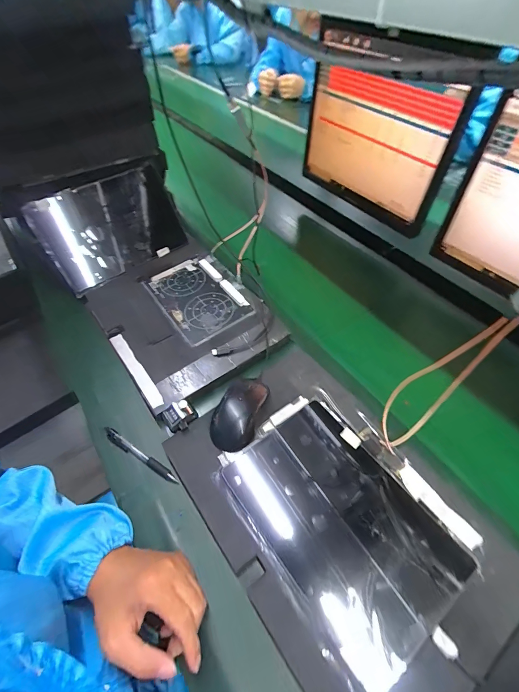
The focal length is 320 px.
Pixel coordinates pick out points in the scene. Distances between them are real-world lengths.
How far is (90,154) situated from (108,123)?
132 millimetres

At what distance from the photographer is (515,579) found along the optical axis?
348mm

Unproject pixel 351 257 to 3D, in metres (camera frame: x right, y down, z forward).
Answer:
(0.263, -0.253, 0.923)

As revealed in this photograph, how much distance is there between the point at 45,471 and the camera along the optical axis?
0.401 m

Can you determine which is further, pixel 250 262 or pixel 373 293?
pixel 373 293

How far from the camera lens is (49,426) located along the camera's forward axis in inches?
28.42

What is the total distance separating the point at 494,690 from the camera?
1.035 ft

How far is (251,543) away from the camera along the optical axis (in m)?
0.370

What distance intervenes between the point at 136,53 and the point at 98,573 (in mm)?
763

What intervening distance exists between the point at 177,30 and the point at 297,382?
2.317 metres

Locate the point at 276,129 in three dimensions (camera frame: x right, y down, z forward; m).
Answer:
(0.054, -0.696, 1.032)

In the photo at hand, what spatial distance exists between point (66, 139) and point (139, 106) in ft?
0.610

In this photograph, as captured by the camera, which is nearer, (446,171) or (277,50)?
(446,171)

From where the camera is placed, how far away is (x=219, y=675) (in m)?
0.326

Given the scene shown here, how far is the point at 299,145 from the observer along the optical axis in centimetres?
112.4

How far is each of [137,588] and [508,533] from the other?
0.420 m

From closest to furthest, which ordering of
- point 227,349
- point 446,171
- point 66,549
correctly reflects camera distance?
1. point 66,549
2. point 227,349
3. point 446,171

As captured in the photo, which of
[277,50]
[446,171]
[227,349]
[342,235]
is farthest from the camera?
[277,50]

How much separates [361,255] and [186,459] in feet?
2.354

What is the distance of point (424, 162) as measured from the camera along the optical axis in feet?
2.019

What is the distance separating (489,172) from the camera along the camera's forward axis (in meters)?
0.517

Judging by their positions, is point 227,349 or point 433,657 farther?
point 227,349

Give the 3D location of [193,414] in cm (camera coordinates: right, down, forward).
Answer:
(-9.5, 9.9, 46.2)
